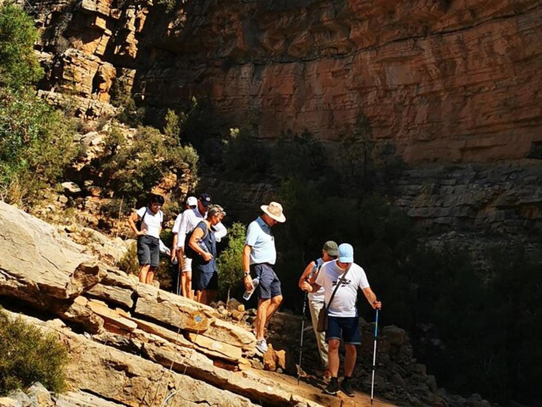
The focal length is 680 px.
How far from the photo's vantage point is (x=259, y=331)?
9086 mm

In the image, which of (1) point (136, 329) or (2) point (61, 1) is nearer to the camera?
(1) point (136, 329)

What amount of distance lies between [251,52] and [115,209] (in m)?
13.0

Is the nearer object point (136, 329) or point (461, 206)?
point (136, 329)

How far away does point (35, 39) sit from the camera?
57.7ft

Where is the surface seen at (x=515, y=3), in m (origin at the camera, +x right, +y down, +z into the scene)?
(8.65, -7.06, 24.20)

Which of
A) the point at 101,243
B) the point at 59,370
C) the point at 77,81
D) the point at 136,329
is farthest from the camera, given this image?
the point at 77,81

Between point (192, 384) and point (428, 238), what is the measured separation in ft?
53.8

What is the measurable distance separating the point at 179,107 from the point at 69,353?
25.9 meters

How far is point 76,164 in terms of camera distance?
22778mm

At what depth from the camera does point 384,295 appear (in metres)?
13.8

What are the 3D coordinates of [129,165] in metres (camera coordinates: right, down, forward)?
(-4.74, -1.27, 22.80)

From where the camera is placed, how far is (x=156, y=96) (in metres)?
32.6

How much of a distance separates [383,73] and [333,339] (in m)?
20.8

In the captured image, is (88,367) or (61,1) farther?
(61,1)

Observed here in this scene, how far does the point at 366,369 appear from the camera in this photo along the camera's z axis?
32.4 feet

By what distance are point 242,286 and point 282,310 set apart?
106 cm

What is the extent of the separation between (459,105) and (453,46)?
2.21m

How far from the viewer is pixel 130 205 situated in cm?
2206

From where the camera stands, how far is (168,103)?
32454mm

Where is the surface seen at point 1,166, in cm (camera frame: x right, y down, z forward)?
(-394, -54, 996)

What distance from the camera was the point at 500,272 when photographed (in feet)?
55.3

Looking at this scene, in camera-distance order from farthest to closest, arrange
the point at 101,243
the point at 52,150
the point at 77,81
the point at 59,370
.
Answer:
the point at 77,81, the point at 52,150, the point at 101,243, the point at 59,370
